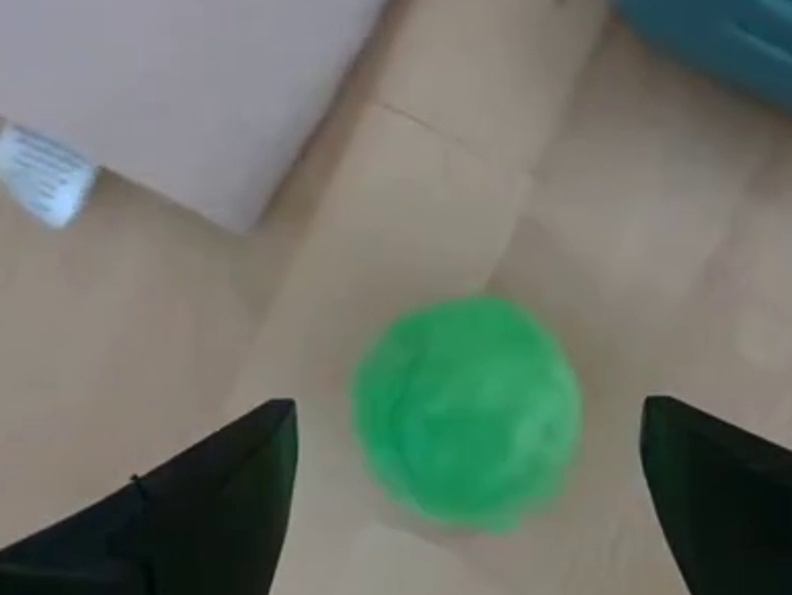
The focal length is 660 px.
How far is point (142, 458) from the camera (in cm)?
16.9
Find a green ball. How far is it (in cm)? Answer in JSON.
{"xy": [466, 415], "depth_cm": 11.9}
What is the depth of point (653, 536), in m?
0.168
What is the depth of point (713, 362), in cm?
16.3
